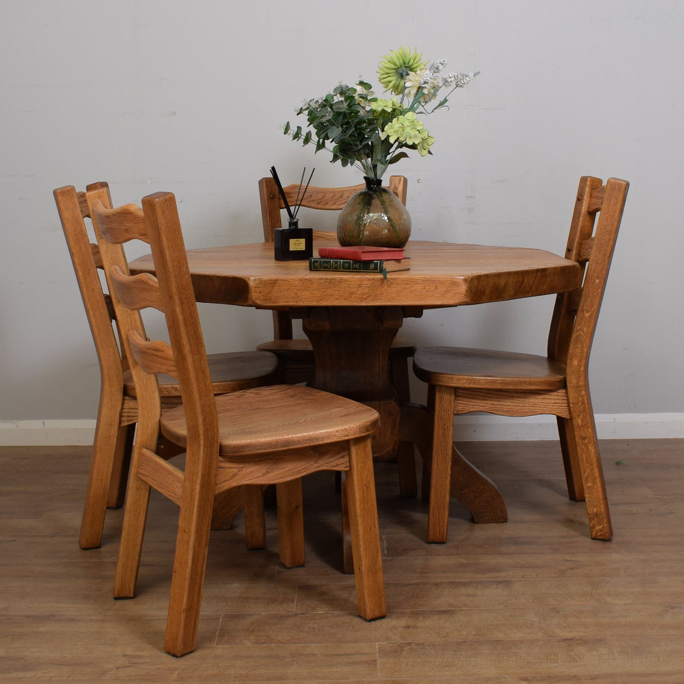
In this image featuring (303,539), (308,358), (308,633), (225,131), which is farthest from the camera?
(225,131)

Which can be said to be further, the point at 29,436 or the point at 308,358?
the point at 29,436

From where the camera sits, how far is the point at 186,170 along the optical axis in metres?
2.88

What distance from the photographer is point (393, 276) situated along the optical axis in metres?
1.59

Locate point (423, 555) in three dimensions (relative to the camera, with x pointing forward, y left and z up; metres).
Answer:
(1.99, -0.22, -0.57)

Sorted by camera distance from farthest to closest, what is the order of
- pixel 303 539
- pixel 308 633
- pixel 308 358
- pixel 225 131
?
pixel 225 131 > pixel 308 358 > pixel 303 539 > pixel 308 633

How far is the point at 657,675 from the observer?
1.45 metres

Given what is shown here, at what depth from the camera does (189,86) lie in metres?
2.83

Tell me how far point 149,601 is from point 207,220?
1.59m

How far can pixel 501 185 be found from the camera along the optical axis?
9.43 ft

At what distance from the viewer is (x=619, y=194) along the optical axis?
76.2 inches

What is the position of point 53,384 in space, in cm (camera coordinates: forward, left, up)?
(304, 118, -17)

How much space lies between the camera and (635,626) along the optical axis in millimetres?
1627

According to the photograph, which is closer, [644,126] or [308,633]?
[308,633]

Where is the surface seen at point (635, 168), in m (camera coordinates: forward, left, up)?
(2.87, -1.13, 0.67)

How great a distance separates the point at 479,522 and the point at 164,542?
913 mm

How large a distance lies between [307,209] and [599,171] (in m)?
1.14

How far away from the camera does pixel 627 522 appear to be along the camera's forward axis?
7.21 feet

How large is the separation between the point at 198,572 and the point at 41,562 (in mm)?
740

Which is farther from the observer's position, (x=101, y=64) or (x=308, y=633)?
(x=101, y=64)

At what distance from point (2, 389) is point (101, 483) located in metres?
1.26

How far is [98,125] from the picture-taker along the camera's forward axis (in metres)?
2.85

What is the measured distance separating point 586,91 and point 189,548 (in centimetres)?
229
